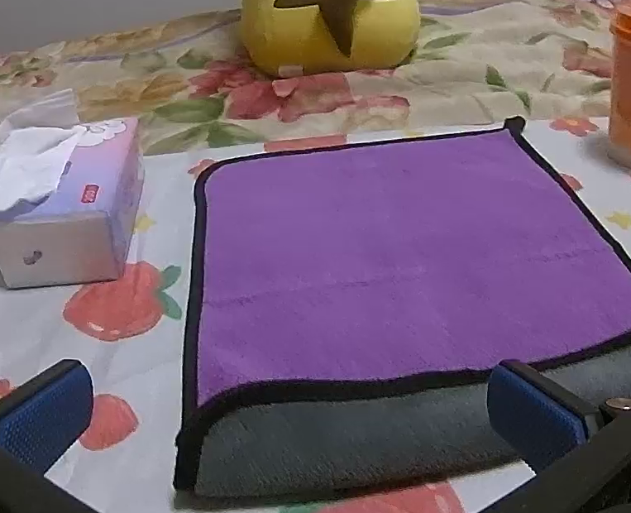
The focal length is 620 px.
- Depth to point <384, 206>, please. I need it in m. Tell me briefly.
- Roughly 0.458 m from the viewpoint.
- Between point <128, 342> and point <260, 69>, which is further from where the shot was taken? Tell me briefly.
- Point <260, 69>.
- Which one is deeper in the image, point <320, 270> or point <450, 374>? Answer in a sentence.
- Point <320, 270> lies farther out.
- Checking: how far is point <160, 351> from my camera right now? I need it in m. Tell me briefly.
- Somewhere near 0.348 m.
